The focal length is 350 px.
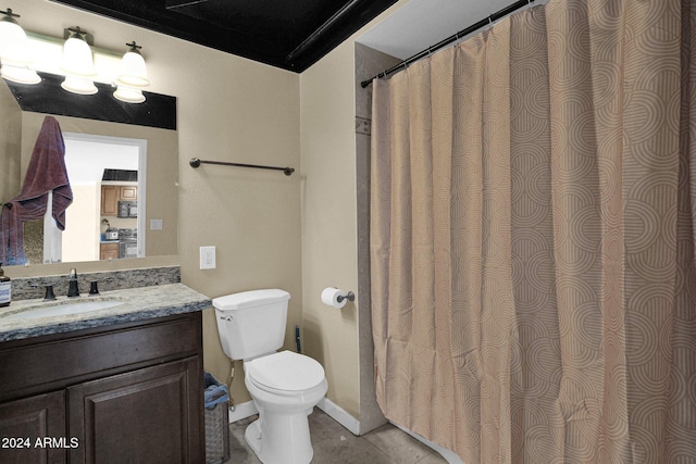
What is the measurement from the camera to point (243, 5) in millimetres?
1923

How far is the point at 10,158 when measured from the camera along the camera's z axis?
1546 millimetres

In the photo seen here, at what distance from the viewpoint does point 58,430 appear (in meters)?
1.17

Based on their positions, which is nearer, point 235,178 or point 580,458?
point 580,458

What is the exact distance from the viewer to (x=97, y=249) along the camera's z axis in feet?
5.60

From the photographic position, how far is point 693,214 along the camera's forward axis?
0.90 metres

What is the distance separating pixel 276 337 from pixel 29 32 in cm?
191

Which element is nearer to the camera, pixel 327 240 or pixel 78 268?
pixel 78 268

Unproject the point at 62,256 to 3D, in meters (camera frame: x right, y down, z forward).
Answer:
(-1.34, 0.12, 1.63)

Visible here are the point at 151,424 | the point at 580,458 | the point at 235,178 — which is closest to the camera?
the point at 580,458

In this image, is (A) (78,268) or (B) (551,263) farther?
(A) (78,268)

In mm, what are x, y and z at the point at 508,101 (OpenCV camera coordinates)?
(603, -491, 1304)

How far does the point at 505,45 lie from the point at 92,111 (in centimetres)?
189

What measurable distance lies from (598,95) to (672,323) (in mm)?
689

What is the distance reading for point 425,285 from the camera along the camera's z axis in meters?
1.63

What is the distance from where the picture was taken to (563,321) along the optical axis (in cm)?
114

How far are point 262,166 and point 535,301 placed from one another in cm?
167

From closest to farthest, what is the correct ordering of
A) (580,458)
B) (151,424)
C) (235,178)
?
(580,458) → (151,424) → (235,178)

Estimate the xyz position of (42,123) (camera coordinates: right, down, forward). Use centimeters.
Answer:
(-141, -50, 160)

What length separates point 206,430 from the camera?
1681 mm

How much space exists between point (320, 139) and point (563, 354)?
67.1 inches

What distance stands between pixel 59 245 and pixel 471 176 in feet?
6.23

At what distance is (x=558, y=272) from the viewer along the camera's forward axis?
115cm
